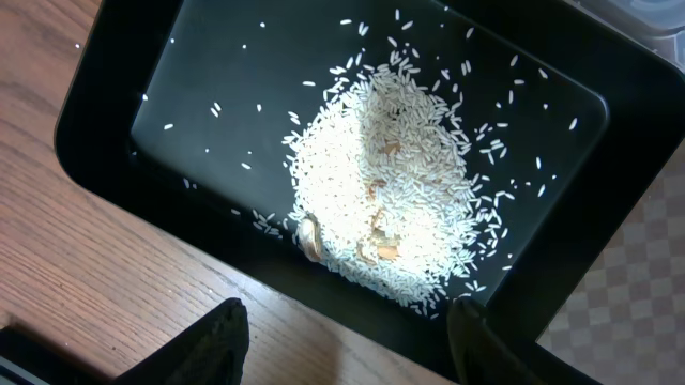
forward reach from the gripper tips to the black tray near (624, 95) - 11.9 centimetres.
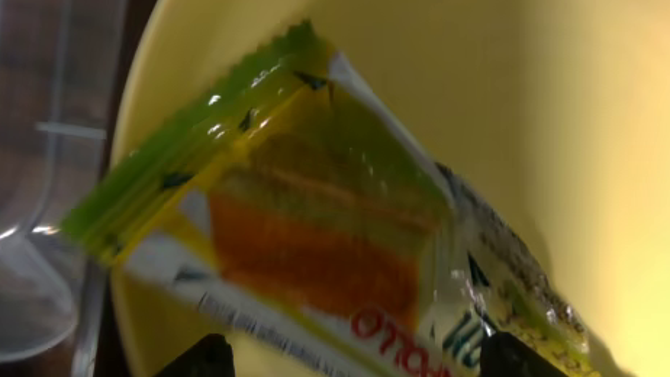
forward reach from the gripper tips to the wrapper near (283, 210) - 0.6 centimetres.
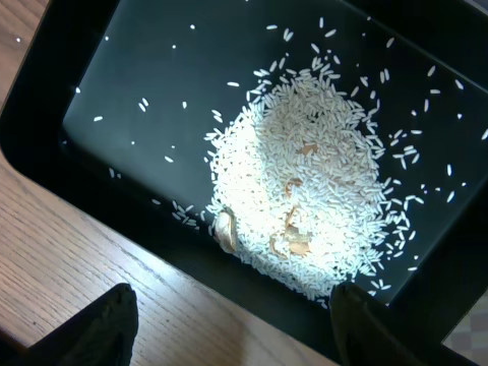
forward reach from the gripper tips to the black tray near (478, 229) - 9.1 centimetres.
